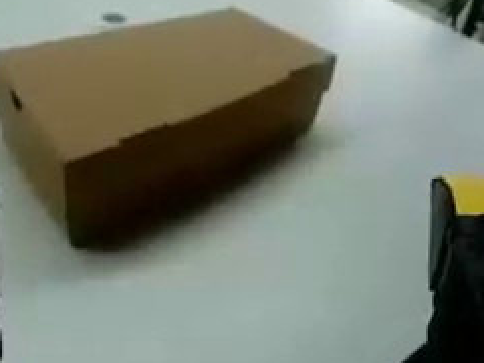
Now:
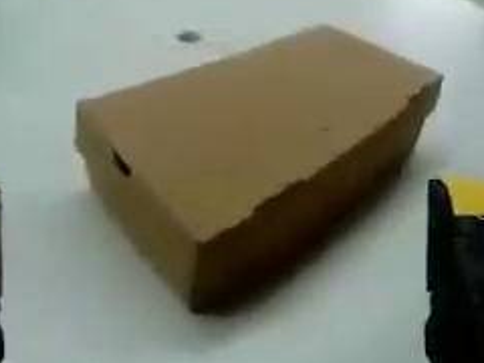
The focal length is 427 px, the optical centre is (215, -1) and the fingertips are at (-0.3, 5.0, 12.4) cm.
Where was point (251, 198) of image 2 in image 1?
[121, 134]
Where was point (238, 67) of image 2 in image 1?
[139, 35]
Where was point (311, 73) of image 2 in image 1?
[206, 45]
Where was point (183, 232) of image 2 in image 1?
[55, 157]
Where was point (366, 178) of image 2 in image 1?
[253, 140]
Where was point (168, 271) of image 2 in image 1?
[55, 207]
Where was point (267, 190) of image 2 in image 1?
[136, 129]
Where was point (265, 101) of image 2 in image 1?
[155, 63]
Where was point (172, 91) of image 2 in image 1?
[76, 50]
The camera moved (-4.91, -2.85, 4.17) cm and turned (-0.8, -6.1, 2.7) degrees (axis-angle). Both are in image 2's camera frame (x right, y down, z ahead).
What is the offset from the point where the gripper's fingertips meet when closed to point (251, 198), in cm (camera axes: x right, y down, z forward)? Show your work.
In image 1: (121, 134)
Lens distortion: too large to triangulate
Estimated depth ≈ 22.7 cm
Right of the camera ≈ 2.0 cm
Down from the camera ≈ 11.5 cm
From the fingertips = (right, down, depth) − fingertips = (2.0, 11.5, 22.7) − (-0.3, 5.0, 12.4) = (2.3, 6.5, 10.3) cm
Between the fingers? no
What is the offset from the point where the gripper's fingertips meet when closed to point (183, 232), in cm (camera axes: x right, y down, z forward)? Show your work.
In image 1: (55, 157)
Lens distortion: too large to triangulate
Estimated depth ≈ 20.4 cm
Right of the camera ≈ -1.8 cm
Down from the camera ≈ 12.5 cm
From the fingertips = (right, down, depth) − fingertips = (-1.8, 12.5, 20.4) − (-0.3, 5.0, 12.4) = (-1.5, 7.5, 8.0) cm
Between the fingers? no
